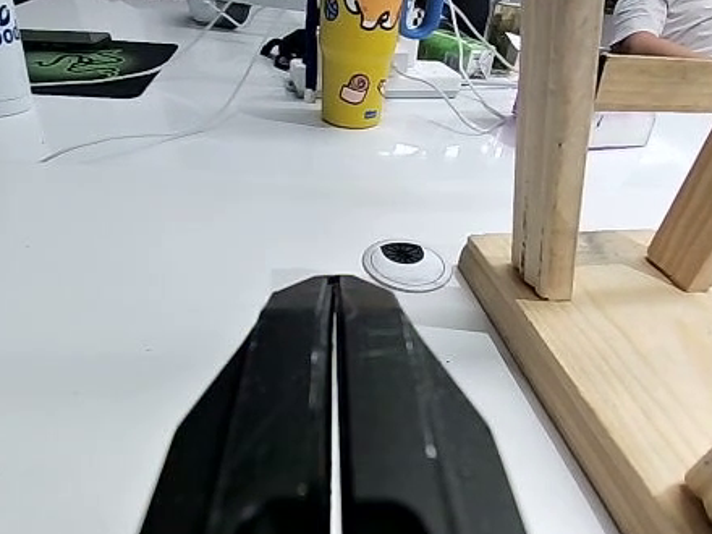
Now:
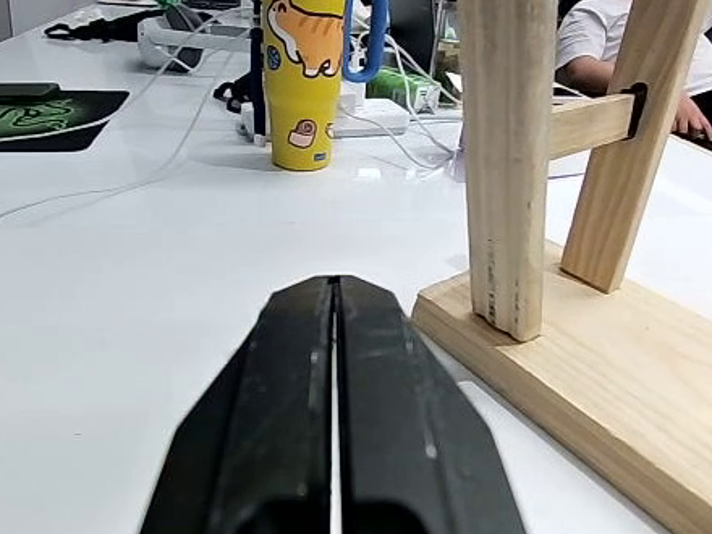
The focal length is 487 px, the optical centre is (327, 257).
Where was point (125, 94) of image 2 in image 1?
[174, 47]
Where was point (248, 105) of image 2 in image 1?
[297, 62]
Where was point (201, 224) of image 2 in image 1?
[252, 172]
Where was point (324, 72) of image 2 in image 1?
[382, 24]
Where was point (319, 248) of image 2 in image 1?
[370, 201]
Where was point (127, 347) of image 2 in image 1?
[185, 278]
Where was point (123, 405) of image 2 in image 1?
[185, 329]
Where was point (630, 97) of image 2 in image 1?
moved
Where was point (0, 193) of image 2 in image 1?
[58, 132]
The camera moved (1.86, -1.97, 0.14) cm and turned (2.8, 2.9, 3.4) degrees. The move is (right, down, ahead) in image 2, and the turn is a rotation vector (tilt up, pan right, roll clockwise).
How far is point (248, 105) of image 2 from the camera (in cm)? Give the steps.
Same point in image 1: (297, 62)
Lens distortion: small
Corrected for the turn = (297, 62) rotated by (-2.8, -2.9, -3.4) degrees = (262, 91)
Shift in x = 262 - 248 = 14 px
Pixels from centre = 262 - 327 = -65 px
Depth = (focal length * move right - pixels from centre * move ahead) / shift = (487 * 1.86 - (-65) * 0.14) / 14 = (905.82 - (-9.1)) / 14 = 914.92 / 14 = 65.4 cm
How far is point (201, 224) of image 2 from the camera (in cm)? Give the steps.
Same point in image 1: (252, 172)
Lens distortion: small
Corrected for the turn = (252, 172) rotated by (-2.8, -2.9, -3.4) degrees = (223, 201)
Shift in y = 201 - 224 = -23 px
Pixels from centre = 201 - 257 = -56 px
Depth = (focal length * move down - pixels from centre * move ahead) / shift = (487 * (-1.97) - (-56) * 0.14) / (-23) = (-959.39 - (-7.84)) / (-23) = -951.55 / (-23) = 41.4 cm
